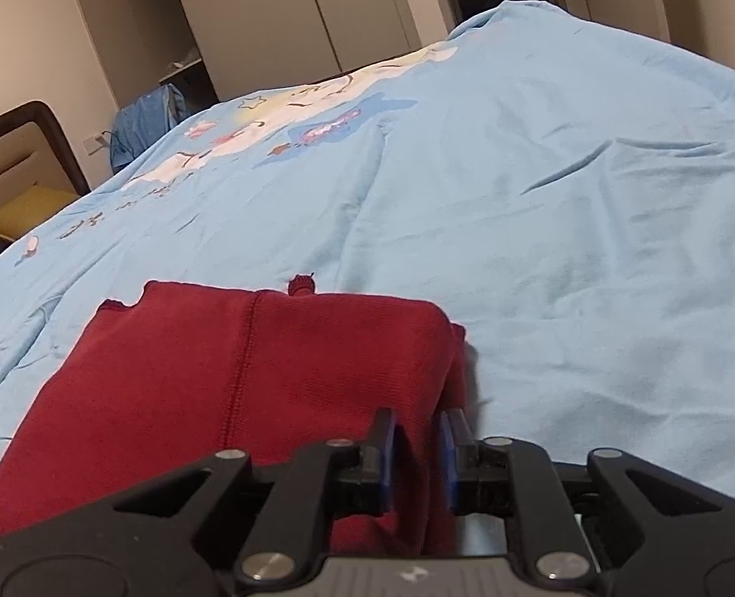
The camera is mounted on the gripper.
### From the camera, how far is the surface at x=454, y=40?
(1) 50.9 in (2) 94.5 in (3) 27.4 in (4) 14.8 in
1

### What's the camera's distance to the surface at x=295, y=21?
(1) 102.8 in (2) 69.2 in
1

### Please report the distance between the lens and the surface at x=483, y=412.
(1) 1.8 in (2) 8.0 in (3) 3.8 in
2

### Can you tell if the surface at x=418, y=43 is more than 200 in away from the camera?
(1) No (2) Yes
1

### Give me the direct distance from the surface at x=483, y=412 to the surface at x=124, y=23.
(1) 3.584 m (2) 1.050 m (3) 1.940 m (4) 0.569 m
1

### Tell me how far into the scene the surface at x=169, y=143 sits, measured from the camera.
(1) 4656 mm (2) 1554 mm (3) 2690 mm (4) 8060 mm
2

